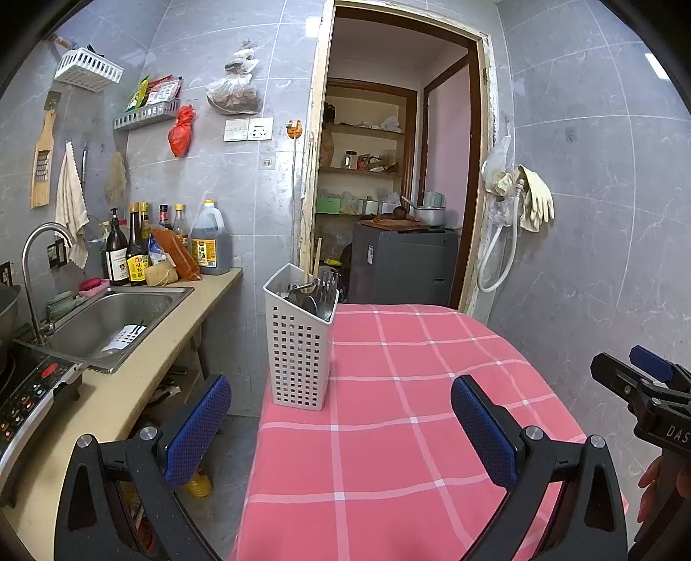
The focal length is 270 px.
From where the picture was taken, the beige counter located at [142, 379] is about 0.316 m away.
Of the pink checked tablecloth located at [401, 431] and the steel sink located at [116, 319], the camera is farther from the steel sink.
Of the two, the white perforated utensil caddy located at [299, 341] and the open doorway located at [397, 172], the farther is the open doorway.
